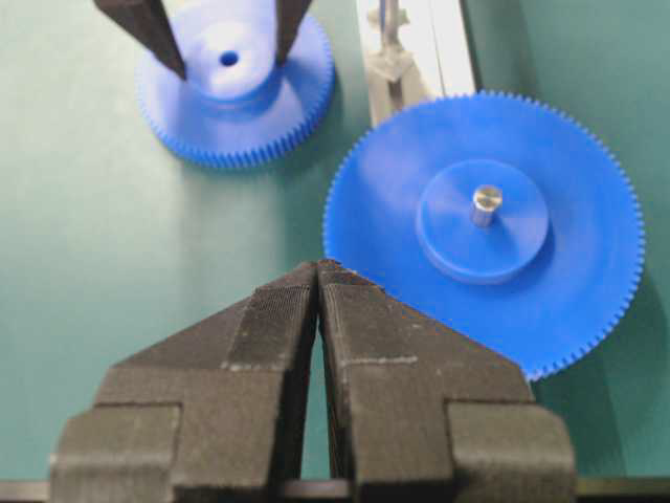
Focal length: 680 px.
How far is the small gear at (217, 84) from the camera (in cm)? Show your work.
Physical span ~ 11.9 cm
Opposite edges: (138, 84), (332, 84)
Span in pixels = 332 - 138 = 194 px
Distance = focal length * physical span / span in pixels = 680 * 11.9 / 194 = 41.7 cm
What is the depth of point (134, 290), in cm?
37.8
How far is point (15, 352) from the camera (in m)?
0.370
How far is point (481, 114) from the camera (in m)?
0.340
